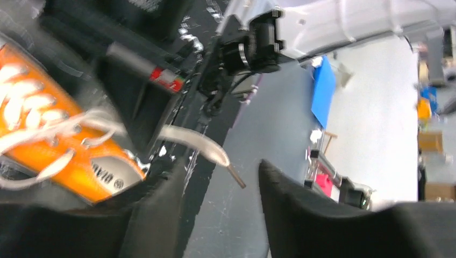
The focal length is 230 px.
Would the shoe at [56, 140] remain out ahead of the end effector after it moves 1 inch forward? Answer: yes
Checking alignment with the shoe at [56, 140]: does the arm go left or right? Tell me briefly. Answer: Left!
